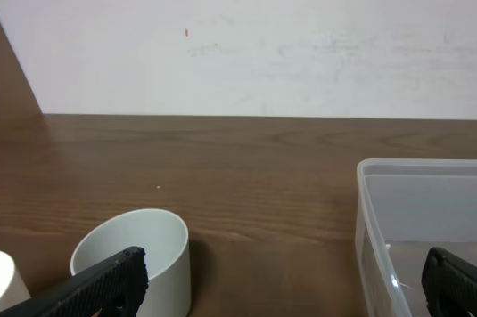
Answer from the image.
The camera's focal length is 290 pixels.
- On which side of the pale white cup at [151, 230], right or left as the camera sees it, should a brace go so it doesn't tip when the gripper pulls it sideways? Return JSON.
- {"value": "right"}
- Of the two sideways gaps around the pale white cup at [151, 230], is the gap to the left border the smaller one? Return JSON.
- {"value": "yes"}
